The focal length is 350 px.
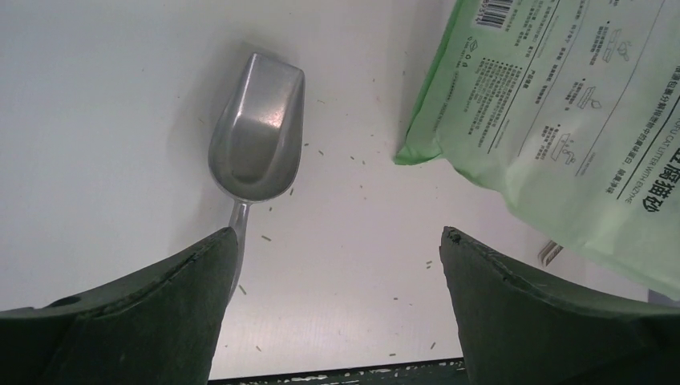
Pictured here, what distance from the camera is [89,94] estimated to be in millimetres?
291

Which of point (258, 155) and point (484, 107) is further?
point (258, 155)

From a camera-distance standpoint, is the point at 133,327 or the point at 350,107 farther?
the point at 350,107

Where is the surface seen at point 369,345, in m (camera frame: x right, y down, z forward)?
(0.032, 0.174, 0.394)

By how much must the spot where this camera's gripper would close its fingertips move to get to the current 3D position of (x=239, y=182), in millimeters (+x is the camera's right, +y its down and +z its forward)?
(-97, -29, 182)

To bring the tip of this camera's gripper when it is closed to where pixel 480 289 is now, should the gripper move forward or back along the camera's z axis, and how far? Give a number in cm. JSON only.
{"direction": "back", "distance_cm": 4.4}

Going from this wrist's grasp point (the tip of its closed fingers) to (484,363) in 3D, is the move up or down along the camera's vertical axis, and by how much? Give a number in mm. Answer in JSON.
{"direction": "down", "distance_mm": 33}

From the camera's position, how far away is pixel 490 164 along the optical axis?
1.036 feet

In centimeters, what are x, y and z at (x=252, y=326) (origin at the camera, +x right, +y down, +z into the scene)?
(-8.9, 13.2, 34.3)

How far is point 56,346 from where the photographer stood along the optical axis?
0.181 ft

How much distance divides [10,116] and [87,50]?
79 millimetres

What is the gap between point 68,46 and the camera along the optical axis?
0.938ft

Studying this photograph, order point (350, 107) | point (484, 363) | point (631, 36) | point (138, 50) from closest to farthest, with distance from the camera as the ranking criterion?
point (484, 363) → point (631, 36) → point (138, 50) → point (350, 107)

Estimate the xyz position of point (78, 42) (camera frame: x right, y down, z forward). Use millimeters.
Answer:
(-223, -128, 289)

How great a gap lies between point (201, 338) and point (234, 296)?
9.43 inches

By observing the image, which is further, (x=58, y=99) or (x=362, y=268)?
(x=362, y=268)

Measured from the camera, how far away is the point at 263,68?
0.32 meters

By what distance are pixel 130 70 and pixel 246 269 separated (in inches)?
8.31

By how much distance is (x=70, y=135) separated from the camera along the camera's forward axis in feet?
0.94

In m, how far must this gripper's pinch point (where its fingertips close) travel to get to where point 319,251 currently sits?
0.23

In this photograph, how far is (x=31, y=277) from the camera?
0.27 meters

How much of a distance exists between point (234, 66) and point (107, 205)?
0.565 feet

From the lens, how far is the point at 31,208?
10.82 inches

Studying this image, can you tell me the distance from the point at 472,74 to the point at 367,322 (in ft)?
0.94

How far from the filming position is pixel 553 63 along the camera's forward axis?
0.29 m

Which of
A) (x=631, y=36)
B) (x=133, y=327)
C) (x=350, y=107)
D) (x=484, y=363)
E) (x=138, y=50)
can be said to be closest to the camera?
(x=133, y=327)

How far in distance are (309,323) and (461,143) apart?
243 millimetres
